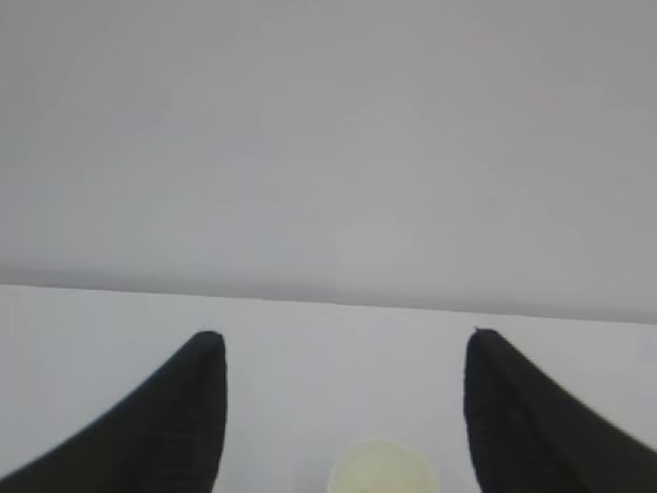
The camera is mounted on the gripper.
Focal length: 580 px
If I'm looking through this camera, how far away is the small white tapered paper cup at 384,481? 378 mm
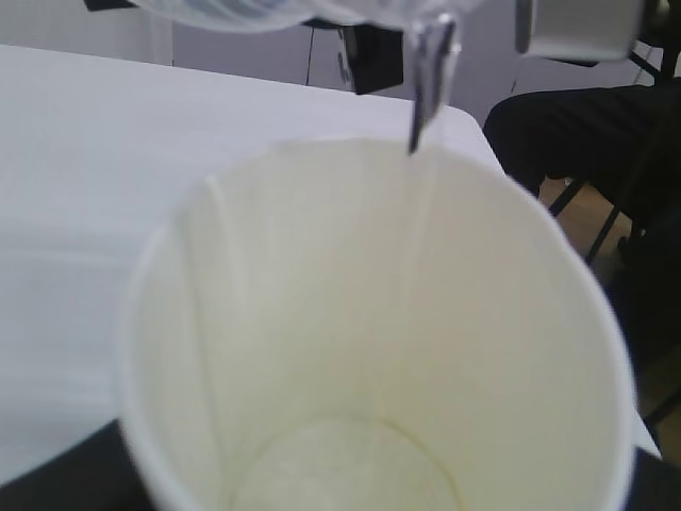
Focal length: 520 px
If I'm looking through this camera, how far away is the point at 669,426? 1018 mm
